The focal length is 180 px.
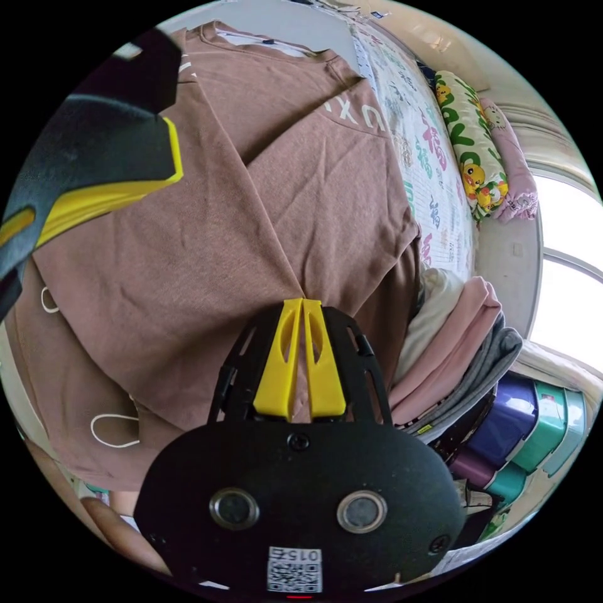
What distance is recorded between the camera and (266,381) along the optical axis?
6.9 cm

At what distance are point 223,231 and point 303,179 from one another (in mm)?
83

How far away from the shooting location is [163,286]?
96 millimetres

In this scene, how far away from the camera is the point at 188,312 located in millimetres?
110

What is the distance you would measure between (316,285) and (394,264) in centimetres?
10.7

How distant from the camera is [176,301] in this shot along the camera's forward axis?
0.10m

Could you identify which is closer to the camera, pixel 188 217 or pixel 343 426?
pixel 343 426

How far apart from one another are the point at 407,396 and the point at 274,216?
11.75 inches

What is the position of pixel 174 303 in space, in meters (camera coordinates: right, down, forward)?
(-0.089, -0.003, 0.103)

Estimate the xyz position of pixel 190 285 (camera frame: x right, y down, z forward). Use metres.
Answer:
(-0.078, -0.015, 0.107)

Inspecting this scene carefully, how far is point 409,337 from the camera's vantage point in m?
0.23

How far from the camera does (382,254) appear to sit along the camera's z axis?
0.19 metres

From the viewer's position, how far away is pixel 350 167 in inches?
5.84

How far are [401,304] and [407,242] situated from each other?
0.08 m

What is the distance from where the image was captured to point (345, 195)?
0.15 metres

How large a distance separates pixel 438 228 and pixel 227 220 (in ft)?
1.46

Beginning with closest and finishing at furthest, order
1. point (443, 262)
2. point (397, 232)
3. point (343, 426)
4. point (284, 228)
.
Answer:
point (343, 426), point (284, 228), point (397, 232), point (443, 262)

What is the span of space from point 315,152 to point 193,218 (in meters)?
0.12

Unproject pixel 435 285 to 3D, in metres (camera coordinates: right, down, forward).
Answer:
(0.165, -0.027, 0.182)

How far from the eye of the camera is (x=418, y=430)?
0.21 meters

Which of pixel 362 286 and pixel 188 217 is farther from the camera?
pixel 362 286

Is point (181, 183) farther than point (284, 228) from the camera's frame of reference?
No

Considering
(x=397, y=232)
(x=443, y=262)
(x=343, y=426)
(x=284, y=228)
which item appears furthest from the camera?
(x=443, y=262)
